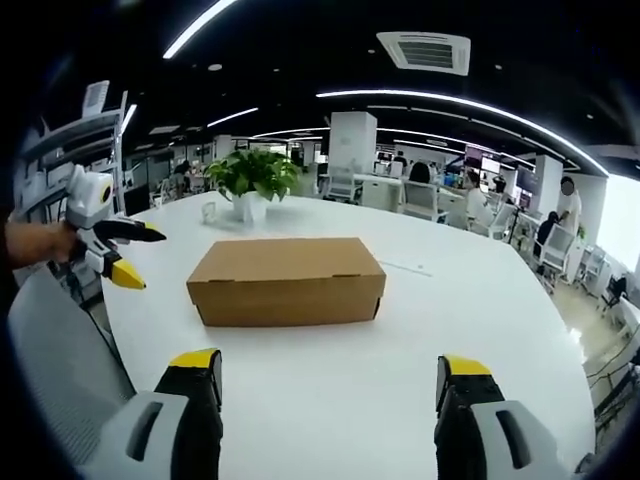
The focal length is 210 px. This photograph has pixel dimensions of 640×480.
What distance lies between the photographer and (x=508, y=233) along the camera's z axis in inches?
104.12

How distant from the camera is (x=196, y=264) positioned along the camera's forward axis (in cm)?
47.5

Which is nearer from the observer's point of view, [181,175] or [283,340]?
[283,340]

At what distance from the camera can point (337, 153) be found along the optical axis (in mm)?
5000

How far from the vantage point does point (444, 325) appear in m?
0.32

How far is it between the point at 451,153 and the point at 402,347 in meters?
6.62

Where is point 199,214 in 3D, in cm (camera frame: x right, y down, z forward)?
(-67.7, -22.0, 94.1)

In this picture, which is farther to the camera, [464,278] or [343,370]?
[464,278]

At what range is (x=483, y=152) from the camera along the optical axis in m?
2.33

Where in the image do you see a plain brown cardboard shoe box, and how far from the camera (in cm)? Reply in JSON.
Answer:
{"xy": [287, 279], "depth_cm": 27.9}

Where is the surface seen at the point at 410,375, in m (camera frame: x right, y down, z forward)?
(0.109, 0.160, 0.237)

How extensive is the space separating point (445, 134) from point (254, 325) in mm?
6676

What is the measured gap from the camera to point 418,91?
2770 mm

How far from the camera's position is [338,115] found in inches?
182.57

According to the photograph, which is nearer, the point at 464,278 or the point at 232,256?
the point at 232,256

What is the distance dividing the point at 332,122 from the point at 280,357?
227.85 inches

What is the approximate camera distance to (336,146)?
16.263 feet

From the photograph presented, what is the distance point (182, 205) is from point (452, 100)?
4.51 metres
